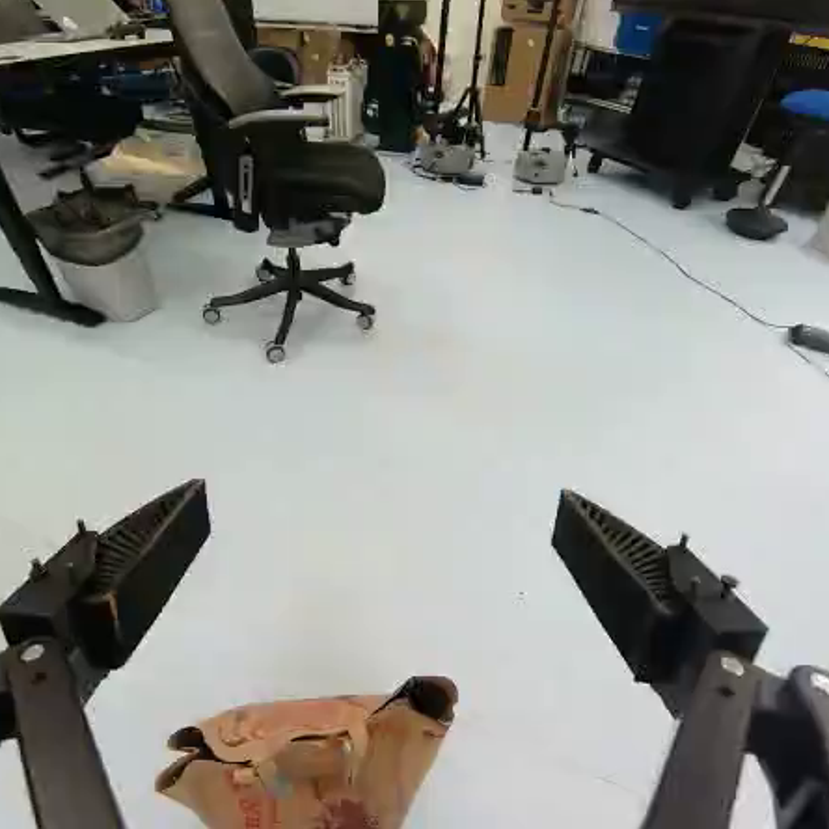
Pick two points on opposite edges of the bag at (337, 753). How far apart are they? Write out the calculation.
Real size ≈ 31.5 cm
Edges: (187, 753), (436, 753)
Apparent size = 436 − 187 = 249 px
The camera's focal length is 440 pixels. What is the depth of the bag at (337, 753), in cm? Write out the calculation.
Distance = focal length × real size / apparent size = 440 × 31.5 / 249 = 55.7 cm
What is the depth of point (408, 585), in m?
1.035
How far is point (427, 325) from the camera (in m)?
1.848
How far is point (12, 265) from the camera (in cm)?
223.6
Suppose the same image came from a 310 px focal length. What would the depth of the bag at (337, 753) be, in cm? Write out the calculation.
Distance = focal length × real size / apparent size = 310 × 31.5 / 249 = 39.2 cm
